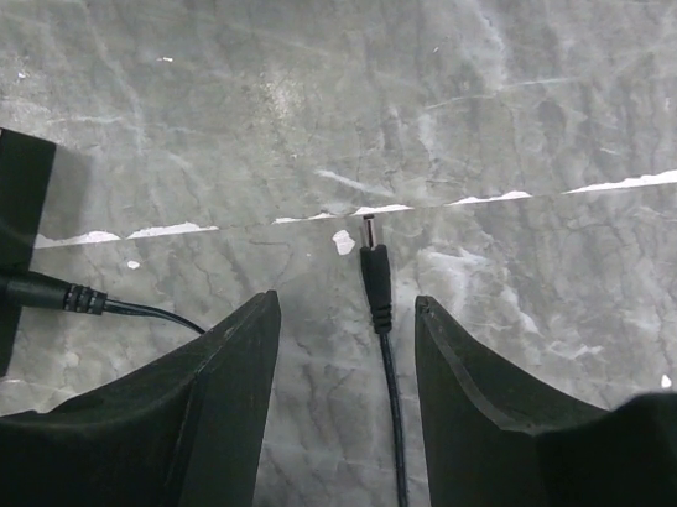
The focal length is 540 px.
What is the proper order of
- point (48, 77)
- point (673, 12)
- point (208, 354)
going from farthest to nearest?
point (673, 12) → point (48, 77) → point (208, 354)

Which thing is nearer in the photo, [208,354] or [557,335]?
[208,354]

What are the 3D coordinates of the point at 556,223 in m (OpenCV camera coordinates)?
(0.071, -0.010, 0.171)

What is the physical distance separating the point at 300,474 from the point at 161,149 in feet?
0.35

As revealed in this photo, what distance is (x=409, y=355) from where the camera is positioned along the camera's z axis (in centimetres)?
16.8

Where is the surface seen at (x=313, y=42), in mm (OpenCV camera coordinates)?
(-7, -63, 158)

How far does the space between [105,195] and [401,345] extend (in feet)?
0.32

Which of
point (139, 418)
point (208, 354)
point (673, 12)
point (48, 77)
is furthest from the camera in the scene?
point (673, 12)

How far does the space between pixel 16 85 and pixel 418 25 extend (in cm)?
11.6

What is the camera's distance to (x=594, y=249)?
17.3 cm

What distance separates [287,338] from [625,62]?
0.463 ft

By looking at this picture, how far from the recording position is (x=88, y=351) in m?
0.16

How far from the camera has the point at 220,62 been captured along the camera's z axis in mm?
156

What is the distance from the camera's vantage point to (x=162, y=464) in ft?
0.22

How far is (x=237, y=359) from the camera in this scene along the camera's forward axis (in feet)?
0.34

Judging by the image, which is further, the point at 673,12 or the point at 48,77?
the point at 673,12

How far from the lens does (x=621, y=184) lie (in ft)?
0.57

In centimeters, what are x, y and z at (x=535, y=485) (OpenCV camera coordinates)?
(1.8, 2.1, 4.9)

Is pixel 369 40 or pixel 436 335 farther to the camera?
pixel 369 40

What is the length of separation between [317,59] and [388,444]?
4.72 inches

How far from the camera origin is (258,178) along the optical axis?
0.16m

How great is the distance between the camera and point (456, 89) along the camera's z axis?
16.4 cm

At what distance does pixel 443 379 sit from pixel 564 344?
0.333 feet
